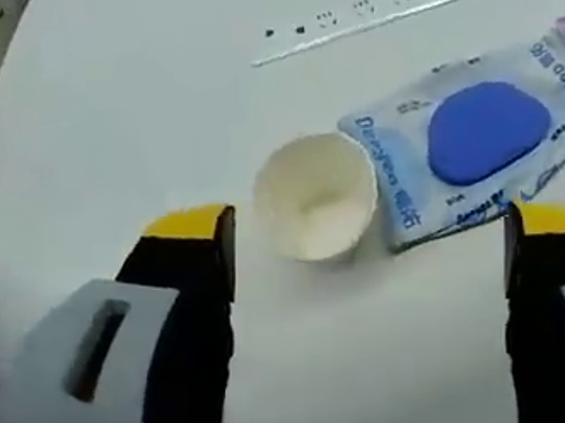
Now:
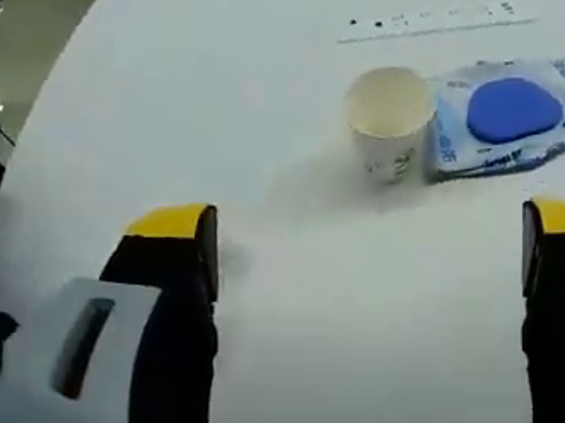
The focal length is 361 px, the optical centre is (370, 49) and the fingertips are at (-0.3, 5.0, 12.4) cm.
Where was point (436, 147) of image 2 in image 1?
[392, 211]
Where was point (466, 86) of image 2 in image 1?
[423, 106]
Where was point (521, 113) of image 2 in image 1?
[498, 133]
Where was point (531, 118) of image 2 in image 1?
[512, 138]
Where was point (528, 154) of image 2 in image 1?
[512, 192]
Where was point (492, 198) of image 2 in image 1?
[471, 256]
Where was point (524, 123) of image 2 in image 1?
[504, 147]
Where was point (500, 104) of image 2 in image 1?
[470, 126]
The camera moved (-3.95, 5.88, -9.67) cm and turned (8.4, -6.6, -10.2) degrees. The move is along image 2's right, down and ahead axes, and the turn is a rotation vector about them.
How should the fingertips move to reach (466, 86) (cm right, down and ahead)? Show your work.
Match in image 1: (423, 106)
Lens distortion: small
With the camera's turn undone = (423, 106) rotated by (-8.4, 6.6, 10.2) degrees = (452, 177)
Parallax in y = 177 - 86 = 91 px
Pixels from centre = 177 - 49 = 128 px
Depth = (focal length · move down - pixels from centre · move ahead) / parallax = (361 · 5.88 - 128 · (-9.67)) / 91 = (2122.68 - (-1237.76)) / 91 = 3360.44 / 91 = 36.9 cm
Right of the camera ≈ 10.2 cm
Down from the camera ≈ 3.8 cm
From the fingertips = (right, down, depth) - fingertips = (10.2, 3.8, 36.9) - (-0.3, 5.0, 12.4) = (10.5, -1.2, 24.5) cm
If I closed now, would that point be between the fingertips? no
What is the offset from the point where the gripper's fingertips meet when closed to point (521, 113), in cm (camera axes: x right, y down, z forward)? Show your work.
Match in image 1: (498, 133)
Lens distortion: large, but it has little effect on this depth
With the camera's turn undone = (498, 133) rotated by (-8.4, 6.6, 10.2) degrees = (531, 225)
Parallax in y = 225 - 113 = 112 px
Pixels from centre = 225 - 49 = 176 px
Depth = (focal length · move down - pixels from centre · move ahead) / parallax = (361 · 5.88 - 176 · (-9.67)) / 112 = (2122.68 - (-1701.92)) / 112 = 3824.6 / 112 = 34.1 cm
Right of the camera ≈ 15.4 cm
Down from the camera ≈ 6.5 cm
From the fingertips = (right, down, depth) - fingertips = (15.4, 6.5, 34.1) - (-0.3, 5.0, 12.4) = (15.7, 1.5, 21.7) cm
If I closed now, would that point be between the fingertips? no
